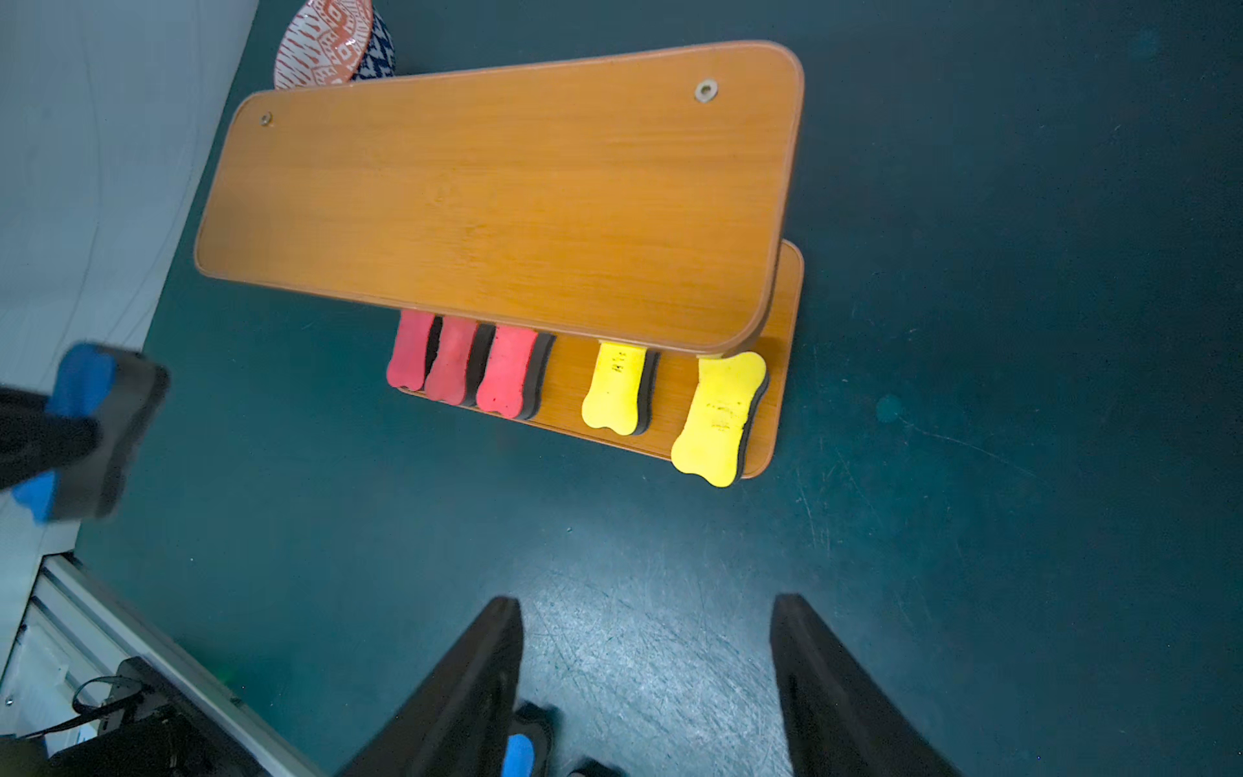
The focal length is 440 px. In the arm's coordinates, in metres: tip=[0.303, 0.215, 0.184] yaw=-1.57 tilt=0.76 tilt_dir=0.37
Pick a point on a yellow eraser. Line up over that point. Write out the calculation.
Yellow eraser: at (709, 446)
Where the gripper would land: (738, 547)
Gap right in the image ≈ -0.009 m
Gap up in the image ≈ 0.051 m
Image right, in the arm's axes = (cos(yaw), sin(yaw)) = (cos(-1.57), sin(-1.57)) = (0.001, -1.000)
Image up, in the arm's axes = (-sin(yaw), cos(yaw)) = (1.000, 0.001)
Move = gap right × image right + gap up × image up = -0.009 × (0.001, -1.000) + 0.051 × (1.000, 0.001) = (0.051, 0.009) m
Target = tip + move = (0.303, 0.215) + (0.051, 0.009) = (0.354, 0.224) m
Length of the move = √(0.051² + 0.009²) = 0.052 m
Lined up before the move (within 0.02 m)? 0.052 ≥ 0.02, so no
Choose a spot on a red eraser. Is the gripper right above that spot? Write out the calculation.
Red eraser: at (408, 365)
Where the gripper would land: (738, 547)
Gap right in the image ≈ -0.228 m
Gap up in the image ≈ 0.113 m
Image right, in the arm's axes = (cos(yaw), sin(yaw)) = (cos(-1.57), sin(-1.57)) = (0.001, -1.000)
Image up, in the arm's axes = (-sin(yaw), cos(yaw)) = (1.000, 0.001)
Move = gap right × image right + gap up × image up = -0.228 × (0.001, -1.000) + 0.113 × (1.000, 0.001) = (0.113, 0.228) m
Target = tip + move = (0.303, 0.215) + (0.113, 0.228) = (0.416, 0.443) m
Length of the move = √(0.113² + 0.228²) = 0.254 m
Lined up (within 0.02 m)? 0.254 ≥ 0.02, so no
